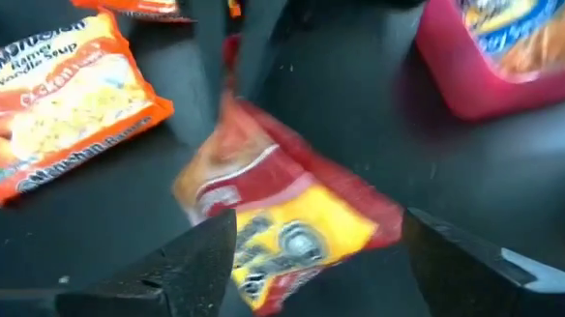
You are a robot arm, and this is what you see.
**Question:** Is the list [the gripped packet at (314, 216), the red-and-yellow noodle packet at (74, 100)] already sorted by image x from largest to smallest, with x growing rightward?
**Answer:** Yes

**Question:** In 'the gripped packet at (314, 216) is ___ the camera than the red-and-yellow noodle packet at (74, 100)', which phrase, closer to or farther from, would make the sentence right?
**Answer:** Closer to

**Question:** Which side of the gripped packet at (314, 216) is the inner side, facing the red-and-yellow noodle packet at (74, 100), in the image, right or left?
**Answer:** Left

**Question:** Starting at the camera, which would the arm touch after the longer straight move, the gripped packet at (314, 216) or the red-and-yellow noodle packet at (74, 100)?
**Answer:** The red-and-yellow noodle packet

